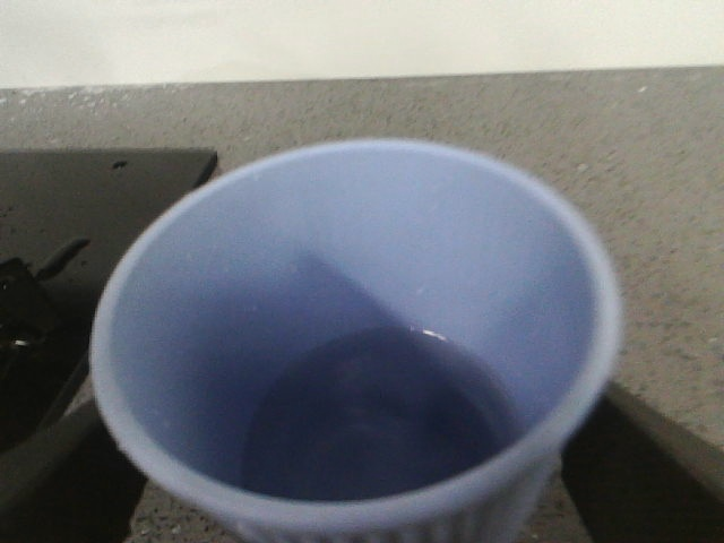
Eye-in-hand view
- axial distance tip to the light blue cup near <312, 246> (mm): 23
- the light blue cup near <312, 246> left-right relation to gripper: left
